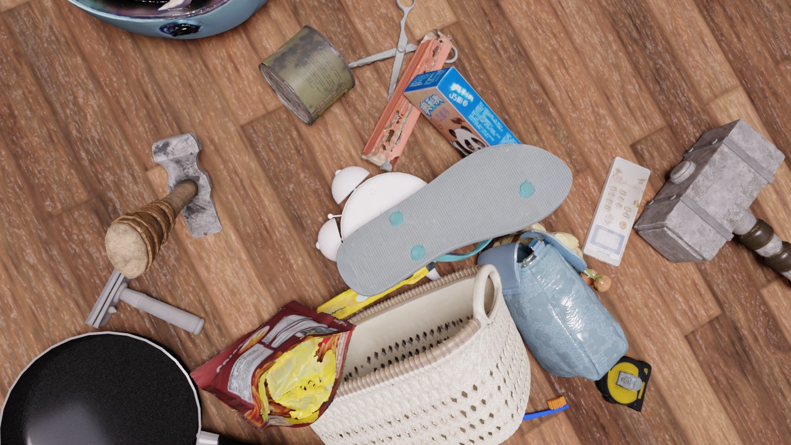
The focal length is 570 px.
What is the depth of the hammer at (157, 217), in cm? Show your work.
Edges: (105, 240), (209, 181)
Actual span across the view ≈ 11.2 cm
Span in the image = √((209 - 105)² + (240 - 181)²) = 120 px
Distance = focal length × actual span / span in the image = 570 × 11.2 / 120 = 53.2 cm
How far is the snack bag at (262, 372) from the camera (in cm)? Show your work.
Edges: (235, 410), (353, 325)
Actual span across the view ≈ 14.5 cm
Span in the image = √((353 - 235)² + (410 - 325)²) = 145 px
Distance = focal length × actual span / span in the image = 570 × 14.5 / 145 = 57.0 cm
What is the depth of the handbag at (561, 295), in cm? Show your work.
Edges: (520, 234), (604, 375)
Actual span across the view ≈ 19.1 cm
Span in the image = √((604 - 520)² + (375 - 234)²) = 164 px
Distance = focal length × actual span / span in the image = 570 × 19.1 / 164 = 66.4 cm
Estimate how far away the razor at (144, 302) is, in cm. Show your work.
Edges: (107, 281), (199, 333)
Actual span across the view ≈ 12.1 cm
Span in the image = √((199 - 107)² + (333 - 281)²) = 106 px
Distance = focal length × actual span / span in the image = 570 × 12.1 / 106 = 65.1 cm
